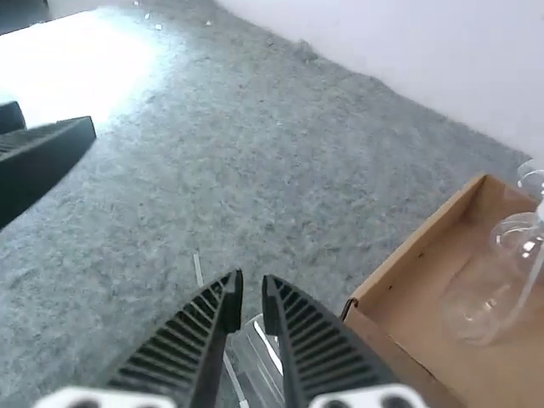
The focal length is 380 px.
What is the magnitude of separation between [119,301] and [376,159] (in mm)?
243

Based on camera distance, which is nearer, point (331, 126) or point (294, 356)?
point (294, 356)

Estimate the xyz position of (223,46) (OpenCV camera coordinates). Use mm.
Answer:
(-53, -184, 456)

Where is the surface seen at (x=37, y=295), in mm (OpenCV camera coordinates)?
(-157, 63, 262)

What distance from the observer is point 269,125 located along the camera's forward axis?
0.370m

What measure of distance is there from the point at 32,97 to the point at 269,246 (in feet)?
0.973

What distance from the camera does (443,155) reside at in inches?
14.39

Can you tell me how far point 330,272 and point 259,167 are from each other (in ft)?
0.361

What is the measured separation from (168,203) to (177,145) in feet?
0.212

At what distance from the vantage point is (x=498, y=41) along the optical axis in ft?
1.305

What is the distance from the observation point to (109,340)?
24.4 cm

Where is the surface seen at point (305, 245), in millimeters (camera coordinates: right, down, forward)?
(28, 33, 294)

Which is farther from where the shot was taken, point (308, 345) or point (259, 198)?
point (259, 198)

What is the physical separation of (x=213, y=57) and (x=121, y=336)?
319 mm

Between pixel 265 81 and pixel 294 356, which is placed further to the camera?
pixel 265 81

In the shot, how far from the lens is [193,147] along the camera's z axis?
350mm

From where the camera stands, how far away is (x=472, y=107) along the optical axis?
0.453 m

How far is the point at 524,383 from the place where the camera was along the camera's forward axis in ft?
0.775

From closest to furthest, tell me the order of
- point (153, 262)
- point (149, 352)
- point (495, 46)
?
point (149, 352)
point (153, 262)
point (495, 46)

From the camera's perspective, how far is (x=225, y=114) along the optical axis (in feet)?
1.243

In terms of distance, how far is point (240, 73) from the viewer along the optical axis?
42.1cm

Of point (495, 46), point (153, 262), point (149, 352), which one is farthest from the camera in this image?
point (495, 46)

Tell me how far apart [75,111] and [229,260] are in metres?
0.227
